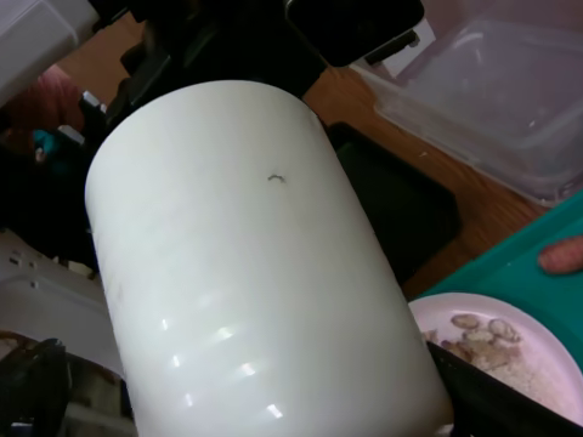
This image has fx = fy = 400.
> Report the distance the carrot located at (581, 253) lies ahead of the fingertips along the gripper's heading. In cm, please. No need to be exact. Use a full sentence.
Depth-wise, along the approach, the carrot located at (581, 253) lies in front of the fingers by 21 centimetres.
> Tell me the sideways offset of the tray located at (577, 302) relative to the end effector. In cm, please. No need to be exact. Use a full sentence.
Taken left-right from the claw, the tray located at (577, 302) is located 28 centimetres to the right.
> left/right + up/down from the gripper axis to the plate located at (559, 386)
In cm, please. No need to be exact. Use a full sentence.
The gripper should go 25 centimetres to the right and 17 centimetres down.
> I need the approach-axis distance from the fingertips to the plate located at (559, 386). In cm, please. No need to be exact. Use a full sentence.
Measured along the approach axis, the fingertips are short of the plate located at (559, 386) by 15 centimetres.
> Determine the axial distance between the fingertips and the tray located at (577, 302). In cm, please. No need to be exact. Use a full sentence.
The approach-axis offset between the TCP and the tray located at (577, 302) is 20 centimetres.
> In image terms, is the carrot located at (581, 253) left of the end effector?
No.
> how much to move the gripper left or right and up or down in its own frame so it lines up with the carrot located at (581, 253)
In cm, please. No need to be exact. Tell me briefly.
Go 28 centimetres to the right and 9 centimetres down.
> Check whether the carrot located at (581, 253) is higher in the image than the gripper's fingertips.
Yes.
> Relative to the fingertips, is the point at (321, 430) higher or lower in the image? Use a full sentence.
The point at (321, 430) is lower in the image.
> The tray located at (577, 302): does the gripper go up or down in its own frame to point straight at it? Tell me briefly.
The gripper should go down.
